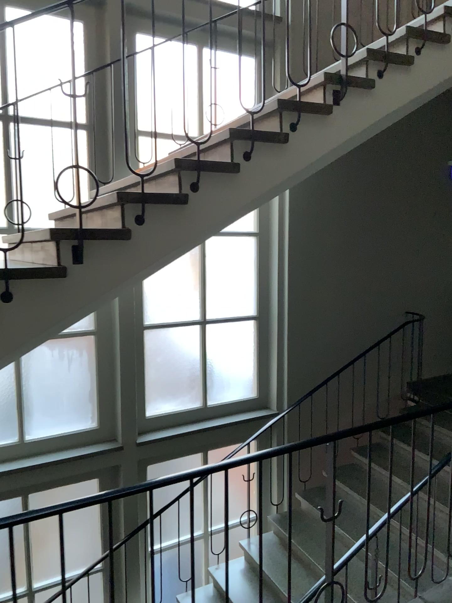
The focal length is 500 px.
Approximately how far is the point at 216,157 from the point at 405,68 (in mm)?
1424

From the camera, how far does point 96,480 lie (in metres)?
4.22

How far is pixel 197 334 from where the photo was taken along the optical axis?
4.82 metres

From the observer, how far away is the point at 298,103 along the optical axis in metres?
2.78

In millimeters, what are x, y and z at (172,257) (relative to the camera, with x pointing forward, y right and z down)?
(2473, -262, -188)

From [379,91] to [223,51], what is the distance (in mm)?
2175

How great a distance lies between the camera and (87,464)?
4.19 meters

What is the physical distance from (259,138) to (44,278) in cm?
129

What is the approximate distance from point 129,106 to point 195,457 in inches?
126

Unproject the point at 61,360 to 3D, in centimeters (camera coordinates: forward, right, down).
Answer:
(417, -136, 54)

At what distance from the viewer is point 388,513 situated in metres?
2.30

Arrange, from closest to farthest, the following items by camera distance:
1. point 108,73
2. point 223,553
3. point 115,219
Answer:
point 223,553
point 115,219
point 108,73

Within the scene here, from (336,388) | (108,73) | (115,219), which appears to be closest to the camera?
(115,219)

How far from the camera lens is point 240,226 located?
4.95 meters

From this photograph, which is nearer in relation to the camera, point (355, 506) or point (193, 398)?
point (355, 506)

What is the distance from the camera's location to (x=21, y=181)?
12.0 ft

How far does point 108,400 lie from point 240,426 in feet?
4.42

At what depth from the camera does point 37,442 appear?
4082 millimetres

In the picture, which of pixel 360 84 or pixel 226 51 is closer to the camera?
pixel 360 84

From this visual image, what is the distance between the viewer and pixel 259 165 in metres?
2.62

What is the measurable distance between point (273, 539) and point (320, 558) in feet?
1.60

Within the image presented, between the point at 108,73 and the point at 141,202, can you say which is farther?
the point at 108,73

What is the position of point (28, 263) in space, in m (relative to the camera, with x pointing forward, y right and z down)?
(2.11, -0.83, -0.13)
